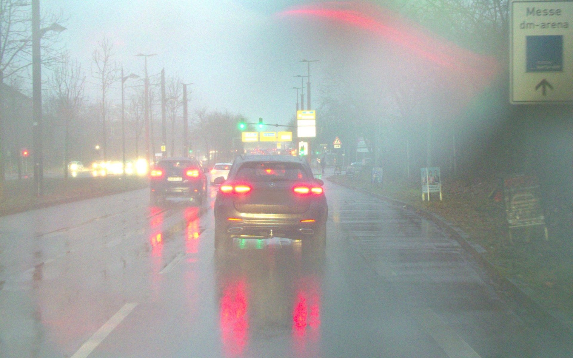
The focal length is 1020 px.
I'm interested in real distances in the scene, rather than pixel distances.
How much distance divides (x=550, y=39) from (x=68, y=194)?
80.5ft

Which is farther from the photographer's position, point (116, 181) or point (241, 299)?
point (116, 181)

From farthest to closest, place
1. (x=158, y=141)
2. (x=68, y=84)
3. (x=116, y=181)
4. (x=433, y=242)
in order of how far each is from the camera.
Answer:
(x=158, y=141) > (x=116, y=181) > (x=68, y=84) > (x=433, y=242)

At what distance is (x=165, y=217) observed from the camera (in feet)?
52.1

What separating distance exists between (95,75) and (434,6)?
90.7 ft

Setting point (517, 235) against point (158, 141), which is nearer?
point (517, 235)

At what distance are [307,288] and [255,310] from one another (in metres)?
0.88

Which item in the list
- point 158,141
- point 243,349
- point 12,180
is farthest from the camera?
point 158,141

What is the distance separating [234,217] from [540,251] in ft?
16.3

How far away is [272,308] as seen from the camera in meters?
16.0

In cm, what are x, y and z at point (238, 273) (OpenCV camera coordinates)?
(-72, 152, 1589)

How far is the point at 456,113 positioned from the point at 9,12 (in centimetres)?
1879

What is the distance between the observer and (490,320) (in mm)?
16604

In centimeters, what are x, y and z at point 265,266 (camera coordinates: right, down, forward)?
(-30, 143, 1602)

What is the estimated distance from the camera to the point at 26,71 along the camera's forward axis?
3174 cm

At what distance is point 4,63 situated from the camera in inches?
1247

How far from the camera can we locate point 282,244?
52.3ft

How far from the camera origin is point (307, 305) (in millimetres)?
15989

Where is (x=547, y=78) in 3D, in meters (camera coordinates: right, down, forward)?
(4.24, -1.55, 16.49)

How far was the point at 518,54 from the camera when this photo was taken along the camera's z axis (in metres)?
16.6

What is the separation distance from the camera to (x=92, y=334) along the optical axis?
872 centimetres

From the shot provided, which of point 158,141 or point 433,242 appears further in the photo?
point 158,141

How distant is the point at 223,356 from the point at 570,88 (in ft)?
22.9
